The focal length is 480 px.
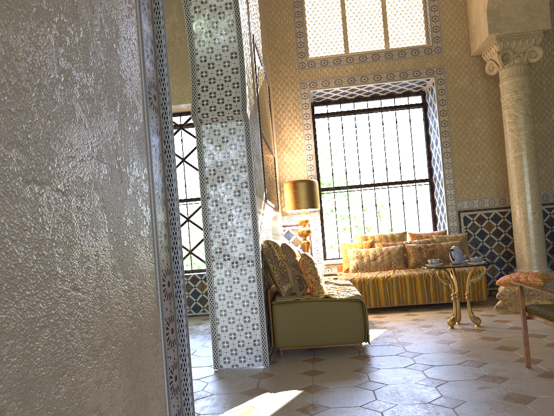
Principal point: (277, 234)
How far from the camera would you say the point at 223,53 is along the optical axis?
6061 millimetres

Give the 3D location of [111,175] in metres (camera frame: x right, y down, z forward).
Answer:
(-0.64, -0.23, 1.85)

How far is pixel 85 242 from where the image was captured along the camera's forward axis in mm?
1596

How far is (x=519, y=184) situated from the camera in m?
9.74

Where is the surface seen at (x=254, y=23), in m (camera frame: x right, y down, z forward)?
(-0.38, -3.54, 8.01)

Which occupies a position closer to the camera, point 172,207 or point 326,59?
point 172,207

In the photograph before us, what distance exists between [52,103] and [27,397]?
2.79 feet

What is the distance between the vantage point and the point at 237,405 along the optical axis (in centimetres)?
459

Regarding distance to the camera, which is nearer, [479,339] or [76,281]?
[76,281]

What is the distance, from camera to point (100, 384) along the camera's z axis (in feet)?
5.33

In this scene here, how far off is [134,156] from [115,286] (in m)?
0.62

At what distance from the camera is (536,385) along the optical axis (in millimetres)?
4495

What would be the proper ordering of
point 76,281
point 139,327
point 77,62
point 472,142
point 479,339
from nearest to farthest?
point 76,281, point 77,62, point 139,327, point 479,339, point 472,142

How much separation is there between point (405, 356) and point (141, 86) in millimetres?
4857

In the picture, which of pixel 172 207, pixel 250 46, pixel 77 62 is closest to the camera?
pixel 77 62

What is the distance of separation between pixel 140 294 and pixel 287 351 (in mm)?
4979

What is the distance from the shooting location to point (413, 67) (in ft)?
35.5

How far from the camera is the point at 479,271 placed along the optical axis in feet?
30.7

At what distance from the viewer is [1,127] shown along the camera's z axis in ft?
3.98

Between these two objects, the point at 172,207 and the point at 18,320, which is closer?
the point at 18,320

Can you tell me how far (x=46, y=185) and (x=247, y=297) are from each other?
15.5 feet

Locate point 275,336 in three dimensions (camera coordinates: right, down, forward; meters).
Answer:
(-0.02, 1.34, 6.35)

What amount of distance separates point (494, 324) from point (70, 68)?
24.4 ft
